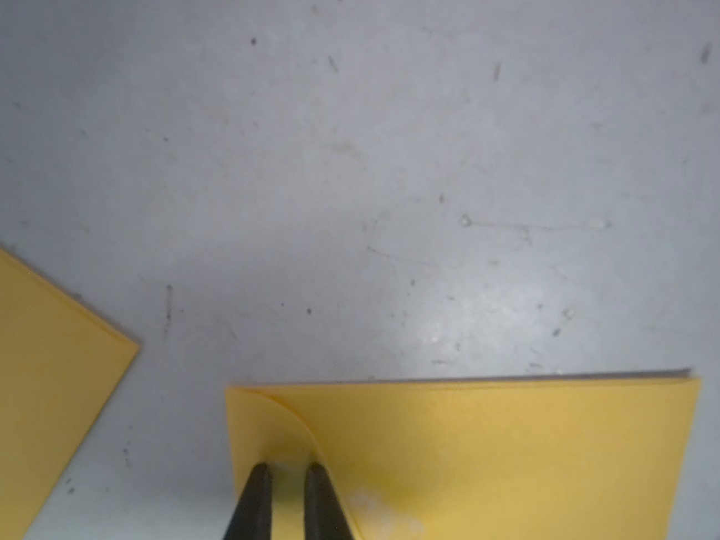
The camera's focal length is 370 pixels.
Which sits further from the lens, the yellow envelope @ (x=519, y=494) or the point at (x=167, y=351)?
yellow envelope @ (x=519, y=494)
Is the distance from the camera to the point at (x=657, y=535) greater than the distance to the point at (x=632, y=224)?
yes
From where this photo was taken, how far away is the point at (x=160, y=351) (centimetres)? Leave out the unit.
8.3
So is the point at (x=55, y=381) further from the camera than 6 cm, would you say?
yes
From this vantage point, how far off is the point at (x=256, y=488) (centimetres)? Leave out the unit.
8.0
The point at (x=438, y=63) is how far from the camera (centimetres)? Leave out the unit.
7.7
